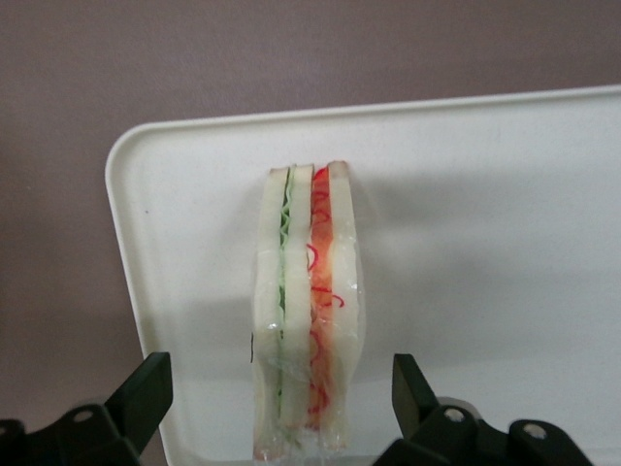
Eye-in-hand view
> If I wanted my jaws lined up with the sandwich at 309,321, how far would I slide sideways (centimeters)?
right 1.0 cm
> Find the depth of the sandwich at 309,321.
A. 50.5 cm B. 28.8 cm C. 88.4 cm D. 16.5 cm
D
